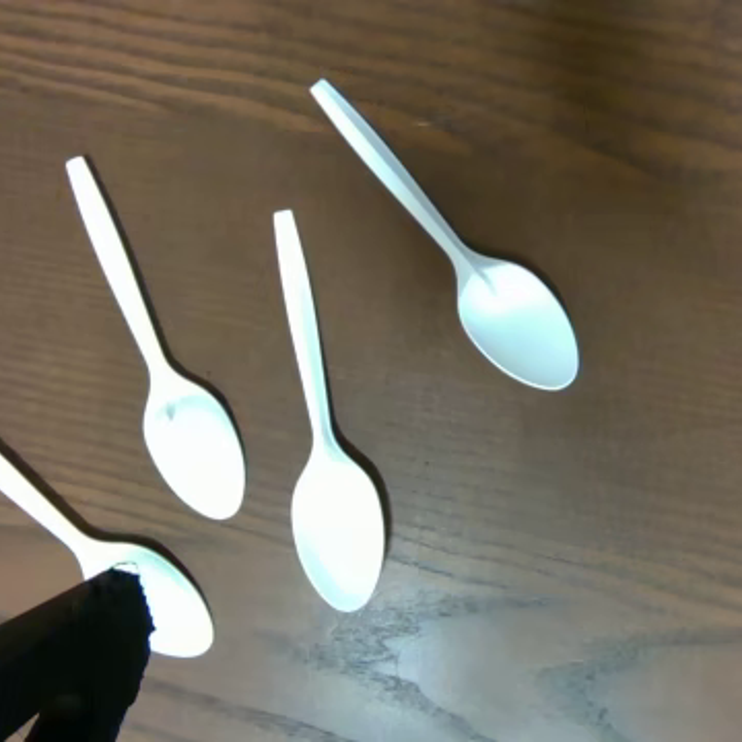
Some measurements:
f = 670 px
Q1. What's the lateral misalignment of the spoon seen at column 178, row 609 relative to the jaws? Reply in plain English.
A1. Around 11.8 centimetres left.

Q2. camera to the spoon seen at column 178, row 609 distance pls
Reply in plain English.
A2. Maybe 28.2 centimetres.

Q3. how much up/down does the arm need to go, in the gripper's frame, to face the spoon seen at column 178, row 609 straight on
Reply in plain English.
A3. About 14.2 centimetres down.

